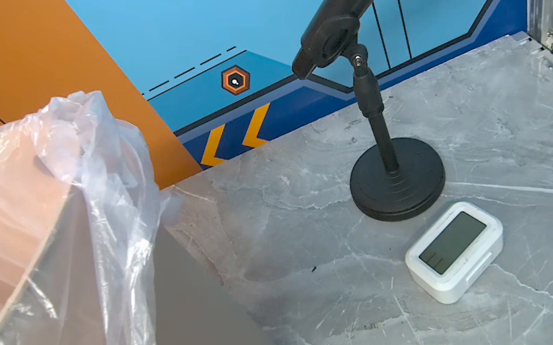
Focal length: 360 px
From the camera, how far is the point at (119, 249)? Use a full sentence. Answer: Measured from the camera, the point at (119, 249) is 0.157 meters away.
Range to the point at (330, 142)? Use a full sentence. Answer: Measured from the camera, the point at (330, 142) is 0.546 meters away.
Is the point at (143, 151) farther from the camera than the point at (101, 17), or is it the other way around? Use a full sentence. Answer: Checking the point at (143, 151) against the point at (101, 17), the farther from the camera turns out to be the point at (101, 17).
